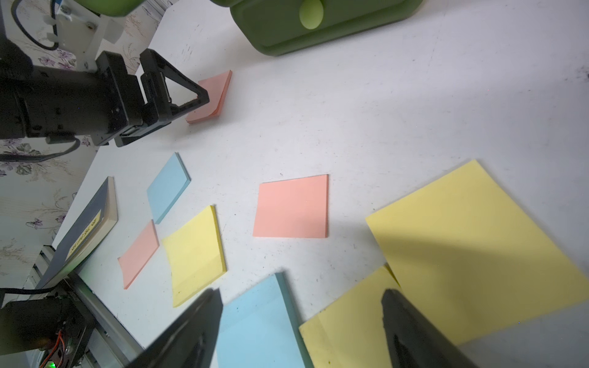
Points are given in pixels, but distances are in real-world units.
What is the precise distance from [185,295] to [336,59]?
28.8 centimetres

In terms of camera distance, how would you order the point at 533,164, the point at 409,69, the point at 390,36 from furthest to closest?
the point at 390,36 → the point at 409,69 → the point at 533,164

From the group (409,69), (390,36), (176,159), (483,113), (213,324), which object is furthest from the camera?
(176,159)

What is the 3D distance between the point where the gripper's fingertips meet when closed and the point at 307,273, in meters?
0.075

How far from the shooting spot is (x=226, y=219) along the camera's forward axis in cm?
23.1

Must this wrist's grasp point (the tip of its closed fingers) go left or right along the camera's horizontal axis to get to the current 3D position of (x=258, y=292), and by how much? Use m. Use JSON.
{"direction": "left", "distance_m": 0.032}

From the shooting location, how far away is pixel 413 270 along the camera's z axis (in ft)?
0.426

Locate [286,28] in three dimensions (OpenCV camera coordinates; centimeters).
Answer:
(-1.1, -16.2, 23.3)

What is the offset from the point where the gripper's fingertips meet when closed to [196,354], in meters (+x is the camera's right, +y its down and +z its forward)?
(-0.041, 0.014, -0.012)

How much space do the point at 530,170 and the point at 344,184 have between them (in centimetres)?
11.1

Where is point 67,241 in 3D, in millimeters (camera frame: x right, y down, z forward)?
(-449, 108, 405)

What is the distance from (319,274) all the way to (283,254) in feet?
0.122

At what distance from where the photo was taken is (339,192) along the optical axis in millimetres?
175

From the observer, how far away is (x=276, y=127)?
9.38 inches

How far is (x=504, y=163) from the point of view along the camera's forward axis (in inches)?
5.03

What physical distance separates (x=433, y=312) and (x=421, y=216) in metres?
0.052

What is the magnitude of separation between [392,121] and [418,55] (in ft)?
0.204

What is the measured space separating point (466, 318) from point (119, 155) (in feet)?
1.996

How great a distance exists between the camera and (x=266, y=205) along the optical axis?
20.7 centimetres

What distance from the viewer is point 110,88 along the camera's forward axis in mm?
206

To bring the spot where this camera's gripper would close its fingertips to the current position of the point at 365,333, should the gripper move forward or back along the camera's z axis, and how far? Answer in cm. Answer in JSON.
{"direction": "forward", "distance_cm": 3.8}

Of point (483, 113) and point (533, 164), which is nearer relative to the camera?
point (533, 164)

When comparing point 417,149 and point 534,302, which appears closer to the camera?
point 534,302

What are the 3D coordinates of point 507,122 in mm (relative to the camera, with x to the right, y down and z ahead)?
(137, -37, 134)

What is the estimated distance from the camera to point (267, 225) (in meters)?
0.200

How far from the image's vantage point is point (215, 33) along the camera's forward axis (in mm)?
410

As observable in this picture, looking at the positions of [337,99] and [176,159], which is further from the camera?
[176,159]
